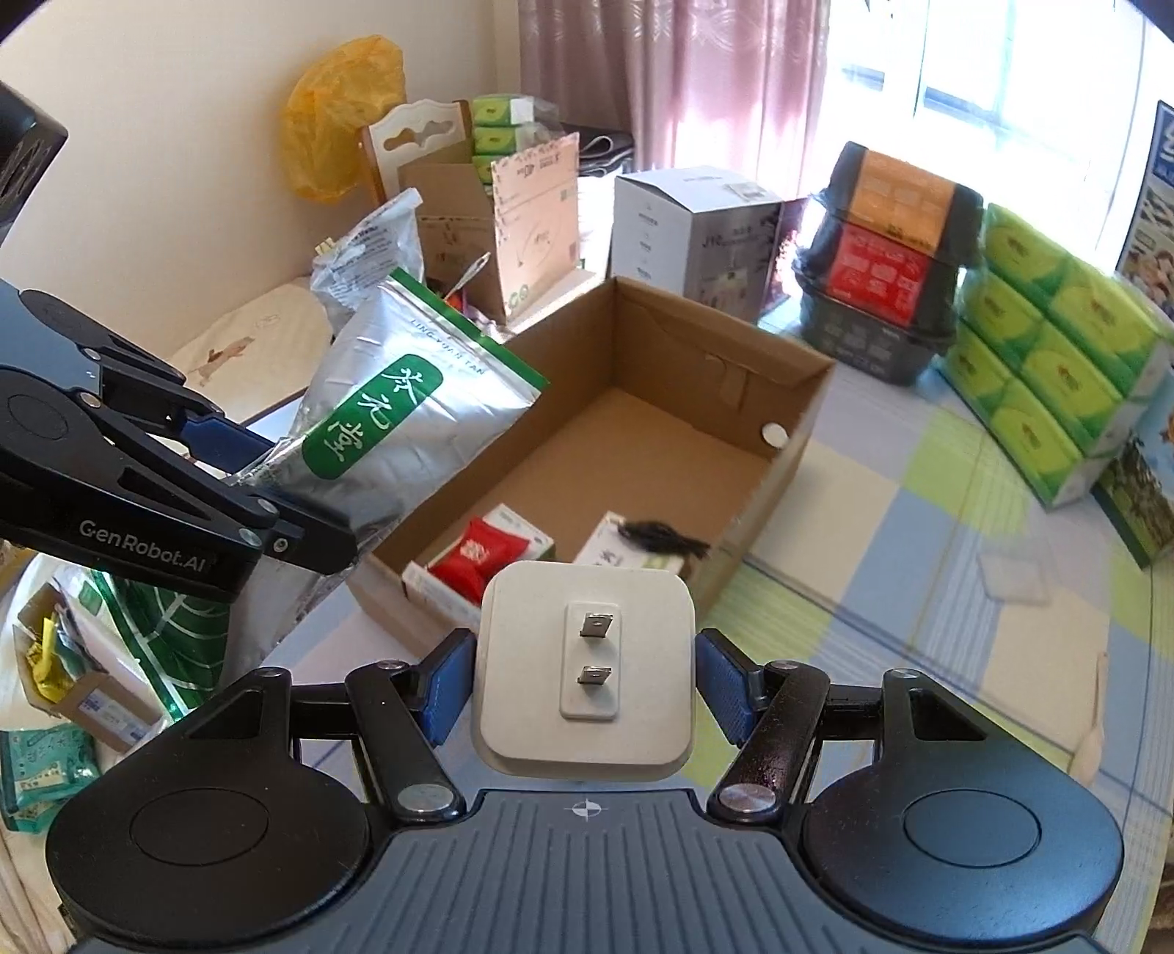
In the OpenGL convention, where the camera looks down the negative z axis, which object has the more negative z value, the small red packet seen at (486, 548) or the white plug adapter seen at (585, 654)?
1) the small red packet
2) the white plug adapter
1
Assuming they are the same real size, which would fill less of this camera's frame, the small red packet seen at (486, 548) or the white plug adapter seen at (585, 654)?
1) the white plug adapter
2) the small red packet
2
